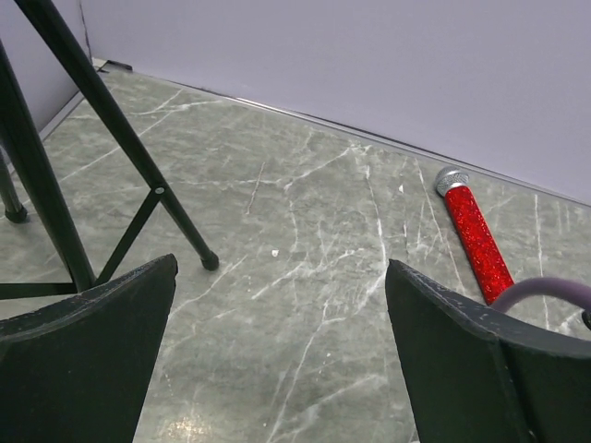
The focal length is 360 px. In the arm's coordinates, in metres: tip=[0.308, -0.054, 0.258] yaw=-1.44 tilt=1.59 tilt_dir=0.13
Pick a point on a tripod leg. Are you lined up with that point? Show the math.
Tripod leg: pixel (19, 134)
Where the gripper would land if lowered vertically: (216, 409)
Offset right in the image: about -0.142 m
Offset up in the image: about 0.079 m
Image right, in the arm's axes = (cos(yaw), sin(yaw)) = (cos(-1.44), sin(-1.44)) = (0.130, -0.991)
Image up, in the arm's axes = (-sin(yaw), cos(yaw)) = (0.991, 0.130)
Move = offset right * image right + offset up * image up = -0.142 * (0.130, -0.991) + 0.079 * (0.991, 0.130) = (0.060, 0.151) m
Target = tip + move = (0.308, -0.054) + (0.060, 0.151) = (0.368, 0.097) m
Distance to move = sqrt(0.060^2 + 0.151^2) = 0.162 m
Lined up (within 0.02 m)? 0.162 >= 0.02, so no
